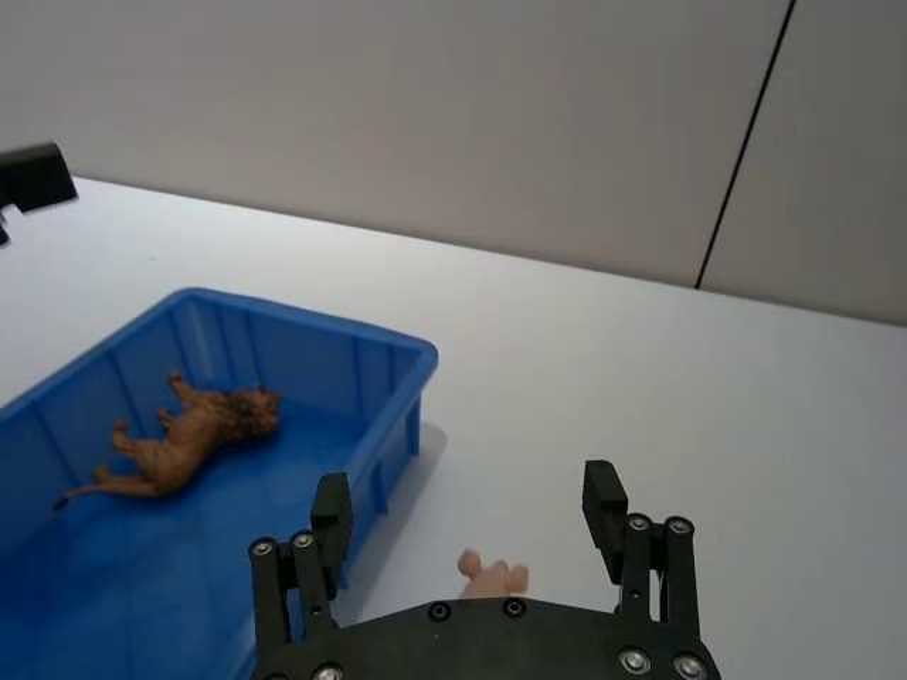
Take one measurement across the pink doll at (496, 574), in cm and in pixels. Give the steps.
True size ≈ 2.9 cm
Endpoints: (461, 574), (529, 574)
Size in pixels = 529 - 461 = 68 px
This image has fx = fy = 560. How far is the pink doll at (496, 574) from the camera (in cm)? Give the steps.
Distance from the camera = focal length * true size / size in pixels = 560 * 2.9 / 68 = 23.9 cm
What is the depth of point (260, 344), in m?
0.356
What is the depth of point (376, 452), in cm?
25.6
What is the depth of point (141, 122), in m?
0.618
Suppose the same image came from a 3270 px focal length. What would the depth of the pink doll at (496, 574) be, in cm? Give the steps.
Distance from the camera = focal length * true size / size in pixels = 3270 * 2.9 / 68 = 139.5 cm
